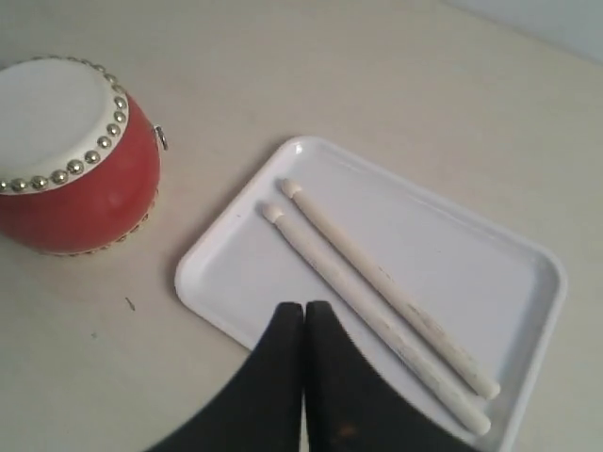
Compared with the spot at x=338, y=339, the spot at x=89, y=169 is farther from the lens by 21.4 cm.
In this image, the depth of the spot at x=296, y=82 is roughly 49.6 cm.
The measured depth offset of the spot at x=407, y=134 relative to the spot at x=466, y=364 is 12.4 cm.
